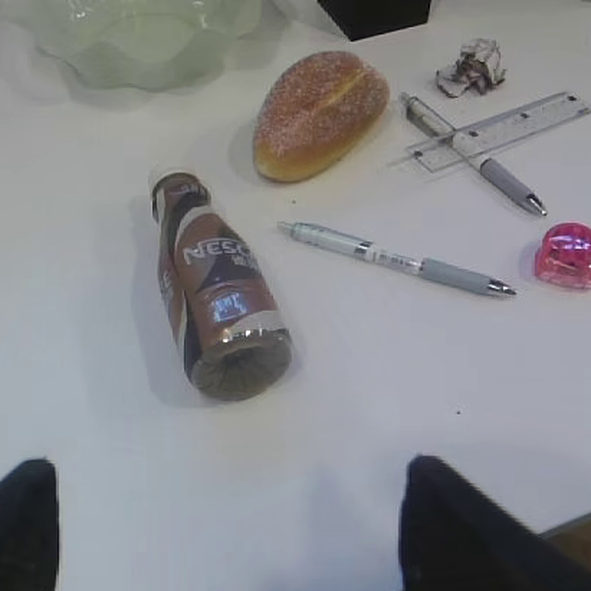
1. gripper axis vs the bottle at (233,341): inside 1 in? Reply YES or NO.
NO
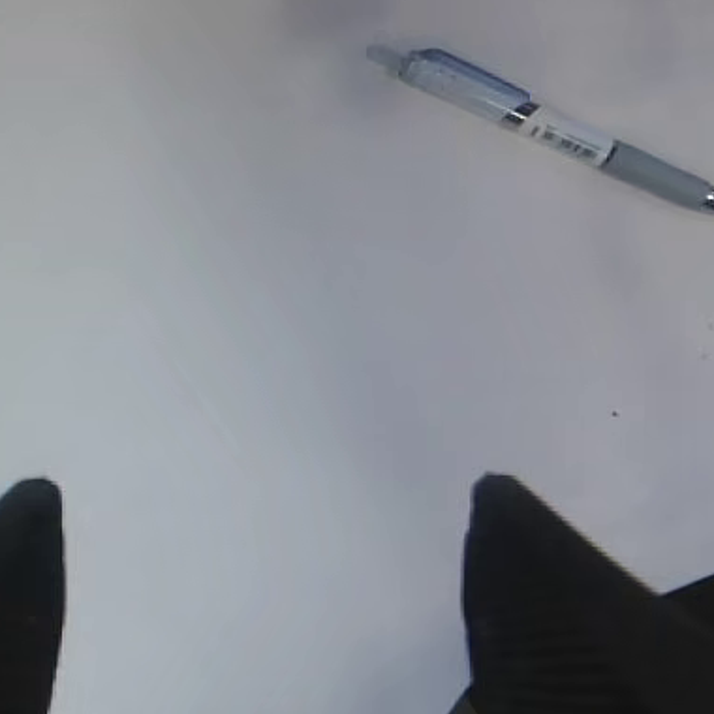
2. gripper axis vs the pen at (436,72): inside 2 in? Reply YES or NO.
NO
